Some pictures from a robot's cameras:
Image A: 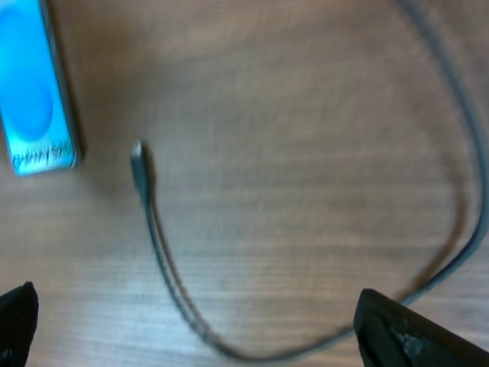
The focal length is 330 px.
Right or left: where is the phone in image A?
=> left
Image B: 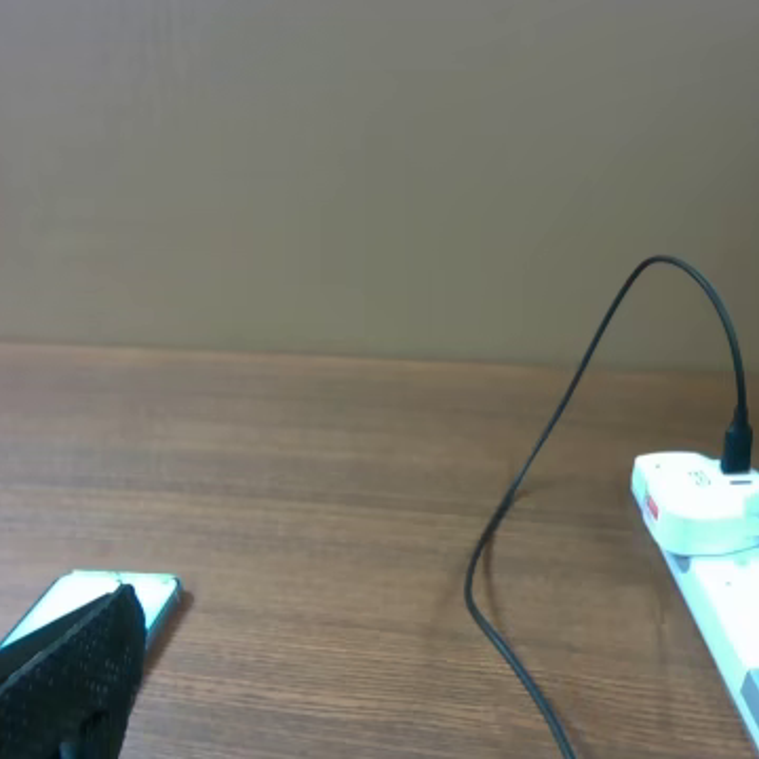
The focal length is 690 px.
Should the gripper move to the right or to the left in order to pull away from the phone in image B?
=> right
